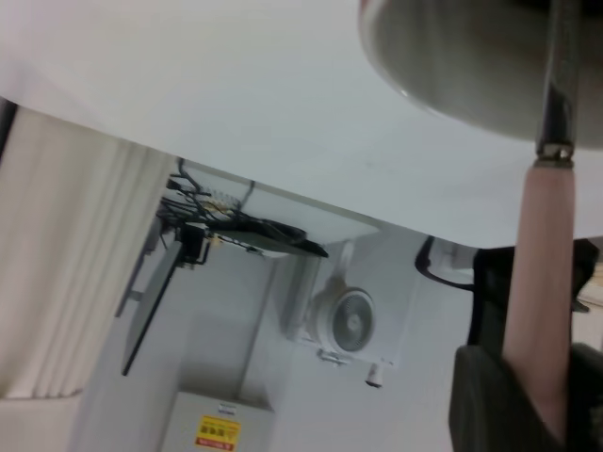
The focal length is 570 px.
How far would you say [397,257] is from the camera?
7.574 feet

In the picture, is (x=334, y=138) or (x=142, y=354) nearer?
(x=334, y=138)

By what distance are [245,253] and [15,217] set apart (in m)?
1.63

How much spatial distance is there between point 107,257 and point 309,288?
1507 mm

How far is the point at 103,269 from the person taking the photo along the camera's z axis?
0.69m

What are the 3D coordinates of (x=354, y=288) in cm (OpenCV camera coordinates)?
(20.1, 20.0, 198.2)

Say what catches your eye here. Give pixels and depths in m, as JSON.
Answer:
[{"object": "pink spoon", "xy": [541, 274], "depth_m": 0.109}, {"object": "cup", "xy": [443, 67], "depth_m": 0.136}]

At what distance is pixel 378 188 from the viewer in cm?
54.8

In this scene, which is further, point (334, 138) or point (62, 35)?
point (334, 138)

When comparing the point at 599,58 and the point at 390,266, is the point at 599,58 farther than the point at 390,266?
No

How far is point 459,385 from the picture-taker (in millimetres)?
120

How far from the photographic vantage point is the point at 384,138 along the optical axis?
41.9 centimetres

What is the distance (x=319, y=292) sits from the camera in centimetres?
206.6

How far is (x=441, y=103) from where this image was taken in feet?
0.46

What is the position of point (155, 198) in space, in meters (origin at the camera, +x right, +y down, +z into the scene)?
(-0.180, -0.042, 0.734)

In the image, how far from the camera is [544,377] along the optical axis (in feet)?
0.35

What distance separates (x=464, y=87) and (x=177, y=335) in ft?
7.01

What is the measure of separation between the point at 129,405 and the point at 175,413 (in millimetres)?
170
